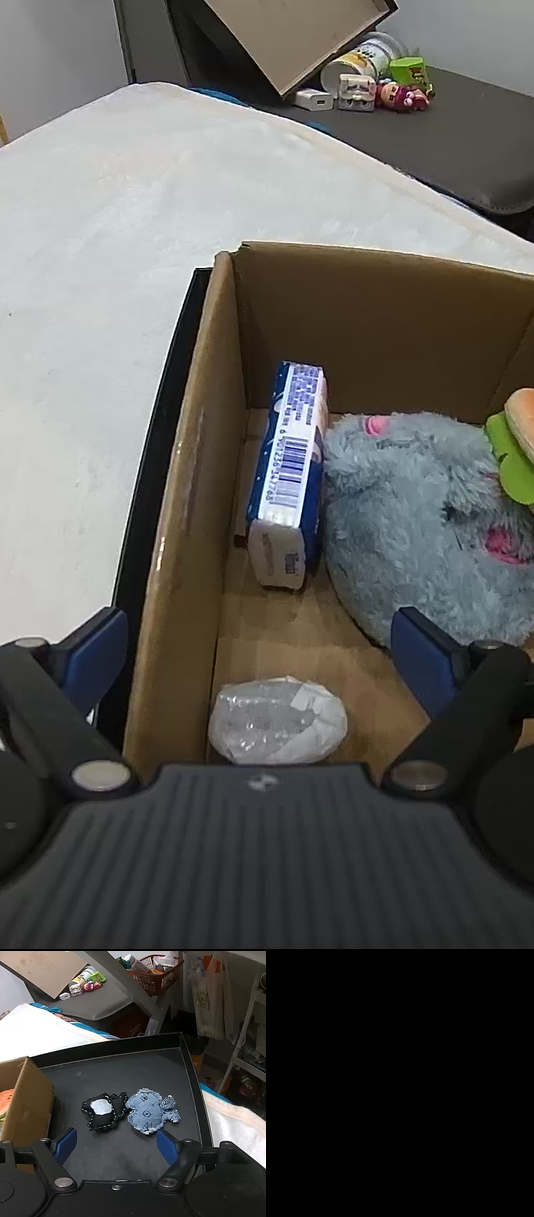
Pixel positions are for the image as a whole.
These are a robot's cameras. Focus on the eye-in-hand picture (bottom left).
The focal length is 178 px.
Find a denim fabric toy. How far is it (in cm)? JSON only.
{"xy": [151, 1111], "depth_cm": 22.5}
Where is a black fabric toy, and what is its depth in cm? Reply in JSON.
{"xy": [103, 1111], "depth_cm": 24.1}
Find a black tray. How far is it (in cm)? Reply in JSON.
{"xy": [190, 1065], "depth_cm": 25.2}
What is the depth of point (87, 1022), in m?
0.469
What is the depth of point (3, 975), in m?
1.075
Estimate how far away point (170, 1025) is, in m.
0.672
